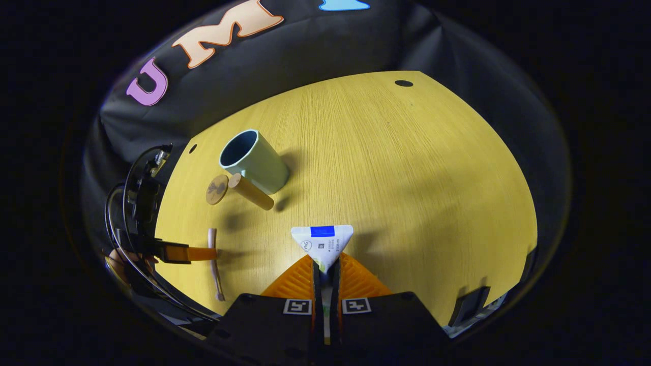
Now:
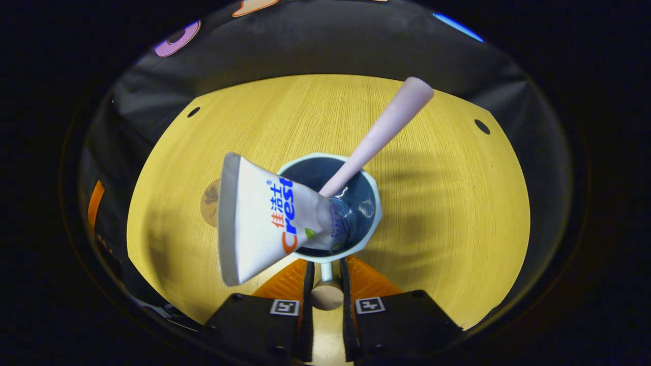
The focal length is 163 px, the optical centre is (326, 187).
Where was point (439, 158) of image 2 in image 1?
[350, 118]
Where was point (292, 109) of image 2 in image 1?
[254, 126]
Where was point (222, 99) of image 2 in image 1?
[212, 133]
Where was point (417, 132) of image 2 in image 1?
[333, 109]
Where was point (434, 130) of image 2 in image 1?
[349, 102]
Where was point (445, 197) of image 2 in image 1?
[356, 139]
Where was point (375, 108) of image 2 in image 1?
[304, 106]
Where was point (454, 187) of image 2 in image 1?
[365, 130]
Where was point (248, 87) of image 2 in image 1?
[227, 120]
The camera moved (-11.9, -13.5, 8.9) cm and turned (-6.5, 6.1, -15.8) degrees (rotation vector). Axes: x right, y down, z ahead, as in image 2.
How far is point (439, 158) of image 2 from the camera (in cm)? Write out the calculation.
Same point in image 1: (350, 118)
Lens distortion: too large to triangulate
Depth: about 22.0 cm
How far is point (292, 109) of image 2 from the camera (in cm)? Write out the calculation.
Same point in image 1: (254, 126)
Lens distortion: too large to triangulate
Depth: about 28.6 cm
